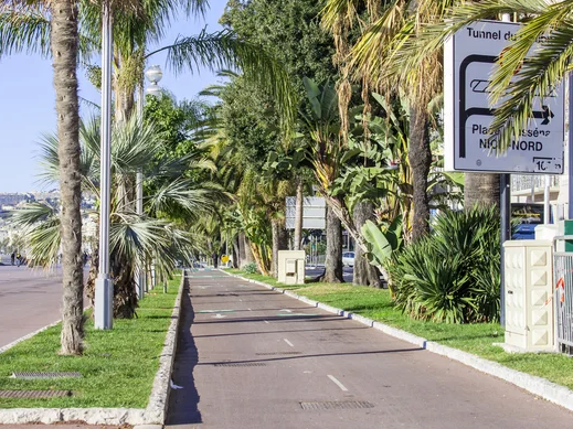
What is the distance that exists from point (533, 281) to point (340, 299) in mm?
15774

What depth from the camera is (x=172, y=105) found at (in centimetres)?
4274

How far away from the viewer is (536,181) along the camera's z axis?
52.0 m

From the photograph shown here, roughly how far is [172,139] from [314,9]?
8.73 m

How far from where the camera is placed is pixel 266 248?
207 feet

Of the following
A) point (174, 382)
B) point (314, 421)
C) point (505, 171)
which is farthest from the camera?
point (505, 171)

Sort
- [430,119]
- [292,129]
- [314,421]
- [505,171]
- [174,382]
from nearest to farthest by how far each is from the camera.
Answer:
[314,421]
[174,382]
[505,171]
[292,129]
[430,119]

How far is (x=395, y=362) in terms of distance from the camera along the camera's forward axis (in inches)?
573

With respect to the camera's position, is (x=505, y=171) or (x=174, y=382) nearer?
(x=174, y=382)

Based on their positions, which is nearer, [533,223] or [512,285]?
[512,285]

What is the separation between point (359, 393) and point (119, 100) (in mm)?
12657

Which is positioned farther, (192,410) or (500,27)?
(500,27)

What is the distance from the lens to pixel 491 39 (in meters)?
16.1

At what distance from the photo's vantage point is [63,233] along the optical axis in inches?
552

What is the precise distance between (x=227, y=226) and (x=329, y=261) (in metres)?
32.4

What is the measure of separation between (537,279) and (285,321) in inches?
389

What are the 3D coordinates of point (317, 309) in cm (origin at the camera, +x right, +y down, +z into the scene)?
(92, 282, 2778)

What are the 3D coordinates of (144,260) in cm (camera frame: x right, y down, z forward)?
(-285, 93, 1879)

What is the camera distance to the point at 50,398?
9588 mm

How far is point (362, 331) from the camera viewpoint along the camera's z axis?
65.9ft

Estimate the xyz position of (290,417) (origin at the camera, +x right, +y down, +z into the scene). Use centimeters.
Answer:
(5, 208, 962)

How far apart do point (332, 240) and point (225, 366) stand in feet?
90.8

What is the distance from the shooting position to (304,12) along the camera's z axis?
3059 cm
